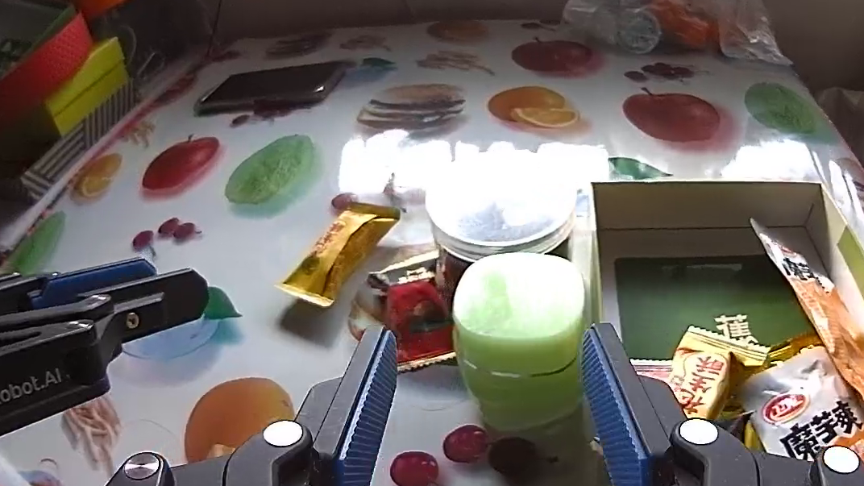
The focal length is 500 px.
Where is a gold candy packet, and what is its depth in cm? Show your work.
Position in the image: (338, 253)
Opposite edges: (321, 234), (360, 266)
Size in pixels = sqrt((360 - 321)**2 + (266 - 234)**2) = 50 px
Real size ~ 2.9 cm
Depth = focal length * real size / size in pixels = 500 * 2.9 / 50 = 29.0 cm
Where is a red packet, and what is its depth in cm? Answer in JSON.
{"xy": [419, 305], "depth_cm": 24.2}
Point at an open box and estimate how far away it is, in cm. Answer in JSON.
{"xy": [709, 197], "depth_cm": 26.0}
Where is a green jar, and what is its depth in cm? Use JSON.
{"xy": [520, 338], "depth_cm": 16.3}
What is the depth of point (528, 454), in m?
0.19
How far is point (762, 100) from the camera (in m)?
0.39
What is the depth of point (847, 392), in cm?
15.8
